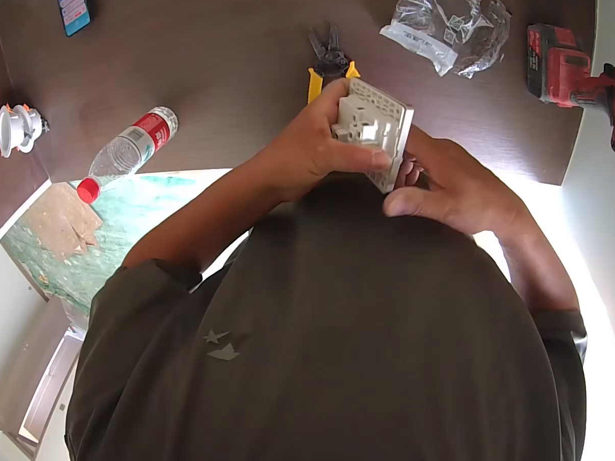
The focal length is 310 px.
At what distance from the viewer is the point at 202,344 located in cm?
20.0

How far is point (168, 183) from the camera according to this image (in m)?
1.625

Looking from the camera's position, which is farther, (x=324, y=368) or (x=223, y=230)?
(x=223, y=230)

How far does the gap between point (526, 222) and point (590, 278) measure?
0.866ft

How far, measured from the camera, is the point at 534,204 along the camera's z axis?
0.439 m

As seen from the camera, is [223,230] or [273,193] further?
[223,230]

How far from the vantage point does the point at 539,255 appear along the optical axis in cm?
24.8

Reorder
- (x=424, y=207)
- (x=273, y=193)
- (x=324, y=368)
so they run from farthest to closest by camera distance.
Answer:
(x=273, y=193) > (x=424, y=207) > (x=324, y=368)

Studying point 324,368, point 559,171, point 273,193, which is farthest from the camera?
point 559,171

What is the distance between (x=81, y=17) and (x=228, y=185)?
0.446 metres

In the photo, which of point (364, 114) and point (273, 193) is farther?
point (273, 193)

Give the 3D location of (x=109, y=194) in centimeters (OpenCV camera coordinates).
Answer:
(-129.6, -24.2, 173.3)

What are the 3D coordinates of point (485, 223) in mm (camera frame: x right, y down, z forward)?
(155, -6, 240)

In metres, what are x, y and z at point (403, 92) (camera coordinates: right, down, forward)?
(0.139, -0.200, 0.405)

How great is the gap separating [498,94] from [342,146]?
12.66 inches

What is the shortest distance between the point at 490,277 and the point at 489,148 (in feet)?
0.915

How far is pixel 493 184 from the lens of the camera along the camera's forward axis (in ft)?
0.798

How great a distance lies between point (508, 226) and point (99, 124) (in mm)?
712

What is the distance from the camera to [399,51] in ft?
1.187

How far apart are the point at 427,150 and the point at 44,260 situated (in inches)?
162.56

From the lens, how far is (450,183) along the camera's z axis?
0.770ft

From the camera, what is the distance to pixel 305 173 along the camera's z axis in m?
0.266

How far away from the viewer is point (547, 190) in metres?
0.438
